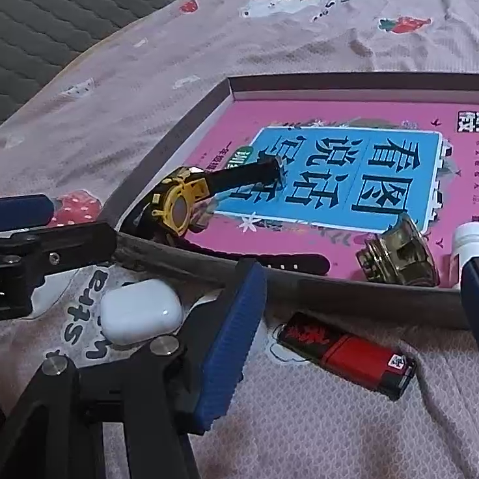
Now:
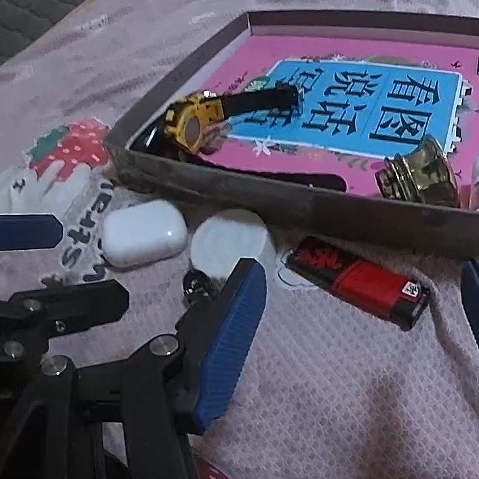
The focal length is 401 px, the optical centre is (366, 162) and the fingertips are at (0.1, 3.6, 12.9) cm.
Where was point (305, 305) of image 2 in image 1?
[297, 379]
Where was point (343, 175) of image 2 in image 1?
[326, 254]
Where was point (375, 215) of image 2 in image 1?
[357, 295]
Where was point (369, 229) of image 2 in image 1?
[353, 306]
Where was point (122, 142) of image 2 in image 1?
[112, 221]
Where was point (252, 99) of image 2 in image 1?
[236, 175]
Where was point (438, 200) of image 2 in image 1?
[417, 279]
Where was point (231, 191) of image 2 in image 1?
[219, 273]
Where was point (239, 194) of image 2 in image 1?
[227, 275]
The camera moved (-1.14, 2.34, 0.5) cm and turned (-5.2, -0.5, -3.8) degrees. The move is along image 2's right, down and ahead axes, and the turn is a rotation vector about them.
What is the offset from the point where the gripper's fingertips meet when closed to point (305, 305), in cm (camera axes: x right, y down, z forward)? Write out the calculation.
Match in image 1: (297, 379)
Lens distortion: too large to triangulate
Estimated depth ≈ 19.9 cm
Right of the camera ≈ -3.2 cm
Down from the camera ≈ 7.5 cm
Offset = (right, down, depth) - fingertips = (-3.2, 7.5, 19.9) - (0.1, 3.6, 12.9) = (-3.3, 3.9, 7.0) cm
Is that point where the fingertips would close? no
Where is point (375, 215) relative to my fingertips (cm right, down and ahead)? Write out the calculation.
Match in image 1: (357, 295)
Lens distortion: too large to triangulate
Estimated depth ≈ 19.8 cm
Right of the camera = (x - centre x) × depth / focal length = (375 - 366) × 19.8 / 401 = 0.4 cm
Down from the camera = (y - centre y) × depth / focal length = (215 - 162) × 19.8 / 401 = 2.6 cm
Offset = (right, down, depth) - fingertips = (0.4, 2.6, 19.8) - (0.1, 3.6, 12.9) = (0.3, -1.0, 6.9) cm
Is that point where the fingertips would close? no
